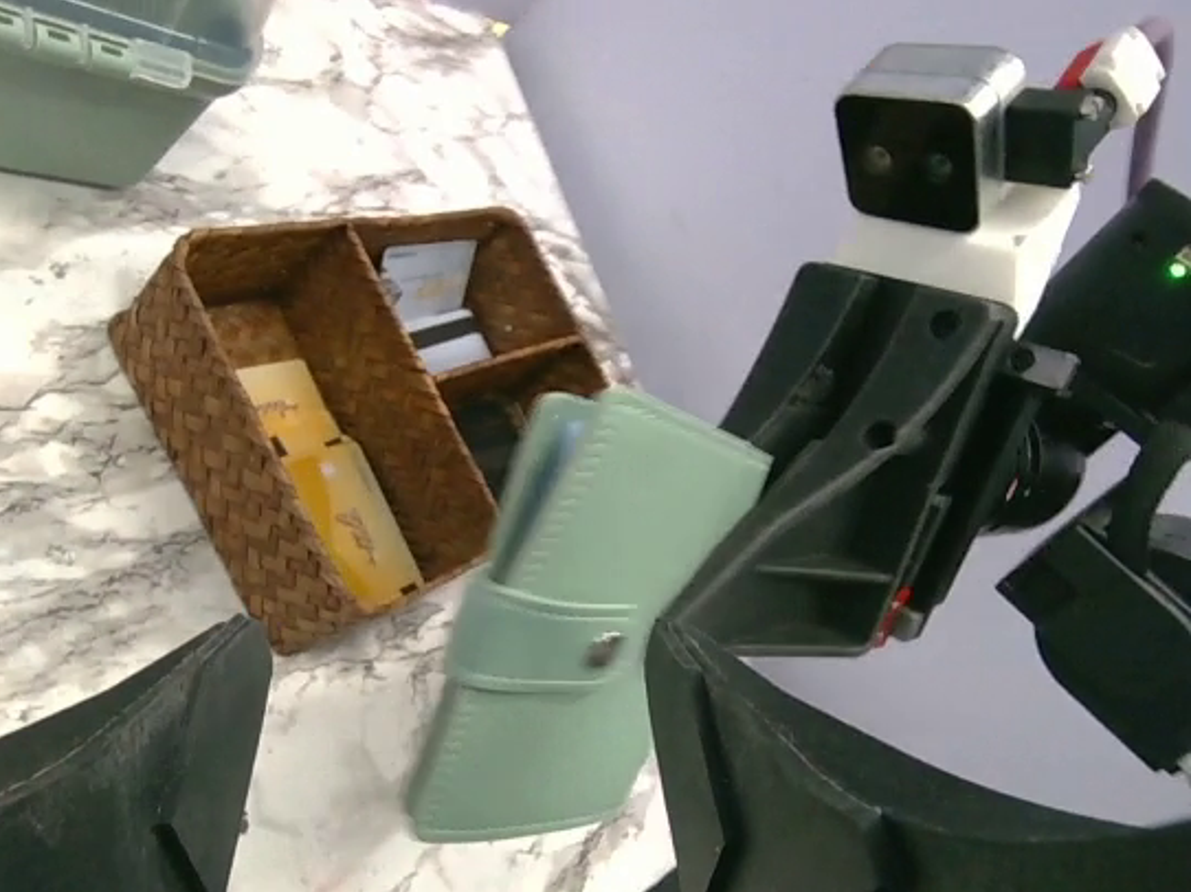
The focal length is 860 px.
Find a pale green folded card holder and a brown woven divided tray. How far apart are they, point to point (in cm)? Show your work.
Pale green folded card holder: pixel (565, 636), depth ≈ 18.0 cm
Brown woven divided tray: pixel (236, 469), depth ≈ 38.4 cm
Gap across the image ≈ 14.0 cm
Depth gap = 38.4 − 18.0 = 20.4 cm
Straight-line distance = √(gap across the image² + depth gap²) = √(14.0² + 20.4²) = 24.7 cm
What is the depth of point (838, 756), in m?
0.09
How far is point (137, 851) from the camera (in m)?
0.10
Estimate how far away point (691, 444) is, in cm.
18.4
